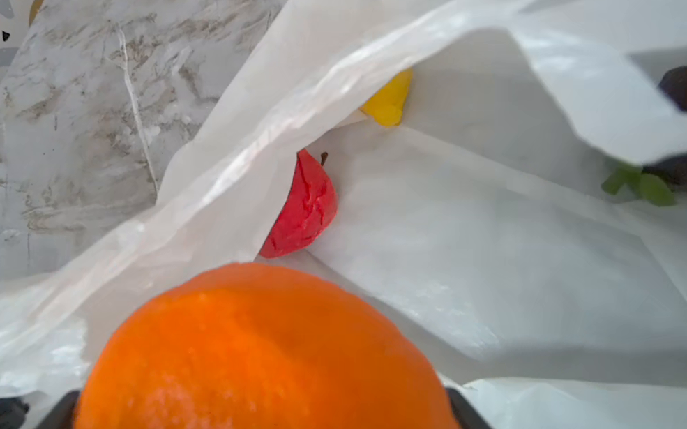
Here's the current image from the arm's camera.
### Estimate the camera's range to pixel x=346, y=311.
8.0 centimeters.

### Need the farther of pixel x=268, y=12 and pixel x=492, y=420 from the camera.
Pixel x=268, y=12.

### Tell me whether pixel x=526, y=395 is closer to the camera than pixel x=270, y=368. Answer yes or no.
No.

### Report the depth value at pixel x=81, y=216.
41.0 centimeters.

### Given 60 centimeters, is pixel x=41, y=149 nearer the camera than that? Answer yes or no.
Yes.

### Length of the straight line joining pixel x=81, y=216 and pixel x=526, y=395?
37.2 centimeters.

